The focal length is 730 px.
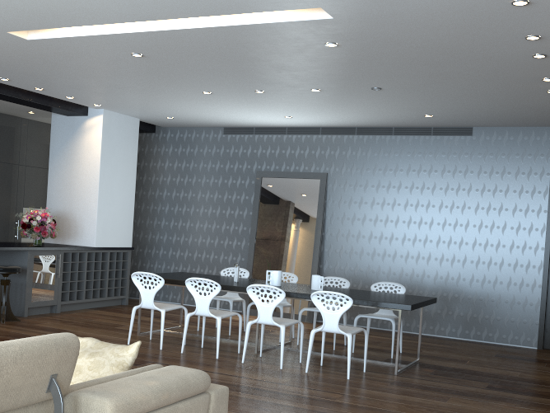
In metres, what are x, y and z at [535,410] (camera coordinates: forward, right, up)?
(6.21, 2.22, -1.74)

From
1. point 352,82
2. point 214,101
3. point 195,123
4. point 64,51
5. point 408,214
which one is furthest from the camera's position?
point 195,123

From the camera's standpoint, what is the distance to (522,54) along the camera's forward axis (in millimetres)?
6298

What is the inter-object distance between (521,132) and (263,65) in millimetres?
4527

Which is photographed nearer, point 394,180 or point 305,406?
point 305,406

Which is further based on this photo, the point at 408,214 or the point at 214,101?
the point at 408,214

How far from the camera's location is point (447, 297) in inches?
411

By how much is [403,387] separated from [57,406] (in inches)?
183

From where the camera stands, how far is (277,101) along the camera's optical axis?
934 cm

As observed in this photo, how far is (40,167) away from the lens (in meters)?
12.9

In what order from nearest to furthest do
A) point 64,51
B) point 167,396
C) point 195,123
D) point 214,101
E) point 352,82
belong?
point 167,396
point 64,51
point 352,82
point 214,101
point 195,123

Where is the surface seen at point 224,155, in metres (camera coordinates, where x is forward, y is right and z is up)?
(12.04, -0.84, 0.84)

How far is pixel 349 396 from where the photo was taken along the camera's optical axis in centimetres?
623

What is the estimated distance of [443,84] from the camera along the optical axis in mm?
7686

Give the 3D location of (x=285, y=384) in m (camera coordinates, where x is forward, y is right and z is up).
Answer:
(6.54, 0.09, -1.61)

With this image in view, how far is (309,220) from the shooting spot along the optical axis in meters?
11.3

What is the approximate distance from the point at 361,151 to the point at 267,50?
4.65 m

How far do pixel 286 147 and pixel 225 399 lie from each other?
8.17 metres

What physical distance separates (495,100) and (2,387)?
7.08m

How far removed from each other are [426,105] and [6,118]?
7049 millimetres

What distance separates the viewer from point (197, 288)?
7693 mm

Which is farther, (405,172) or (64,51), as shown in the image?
(405,172)

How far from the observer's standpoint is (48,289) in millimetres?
9980
